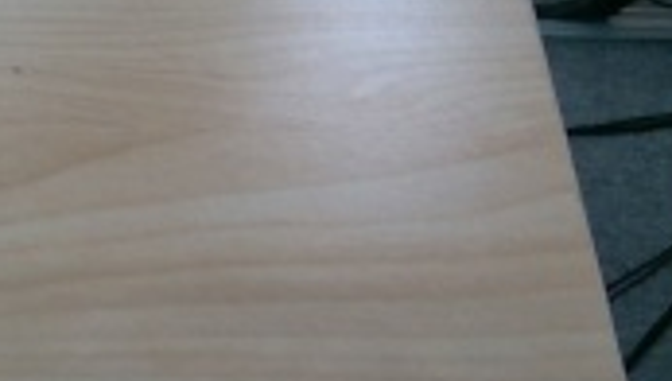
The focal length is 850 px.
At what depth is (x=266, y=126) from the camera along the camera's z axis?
0.21m

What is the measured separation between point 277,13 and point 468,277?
0.11 meters

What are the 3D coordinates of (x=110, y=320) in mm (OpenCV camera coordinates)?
(-47, 27, 170)

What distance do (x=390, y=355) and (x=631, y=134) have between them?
1194 mm

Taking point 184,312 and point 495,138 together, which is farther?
point 495,138

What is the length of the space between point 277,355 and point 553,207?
7.5 centimetres

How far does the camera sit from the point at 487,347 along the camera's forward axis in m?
0.17

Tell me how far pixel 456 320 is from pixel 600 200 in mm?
1069

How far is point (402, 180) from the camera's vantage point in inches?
8.01

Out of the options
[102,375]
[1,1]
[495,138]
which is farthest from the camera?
[1,1]

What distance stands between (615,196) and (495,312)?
3.527 ft

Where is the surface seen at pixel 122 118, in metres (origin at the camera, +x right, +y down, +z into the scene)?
(-0.055, -0.018, 0.214)

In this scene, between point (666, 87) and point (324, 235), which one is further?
point (666, 87)

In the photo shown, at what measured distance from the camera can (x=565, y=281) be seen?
0.18 metres

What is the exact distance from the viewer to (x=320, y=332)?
17.1 centimetres

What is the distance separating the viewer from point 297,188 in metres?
0.20

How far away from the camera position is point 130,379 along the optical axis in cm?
16.0

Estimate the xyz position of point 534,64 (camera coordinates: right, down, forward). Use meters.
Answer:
(0.053, -0.034, 0.239)

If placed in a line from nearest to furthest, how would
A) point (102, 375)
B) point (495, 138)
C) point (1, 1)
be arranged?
point (102, 375) → point (495, 138) → point (1, 1)

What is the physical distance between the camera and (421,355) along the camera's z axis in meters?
0.17

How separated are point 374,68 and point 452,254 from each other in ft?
0.22

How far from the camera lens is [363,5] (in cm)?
25.6

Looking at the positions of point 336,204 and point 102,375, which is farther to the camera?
point 336,204
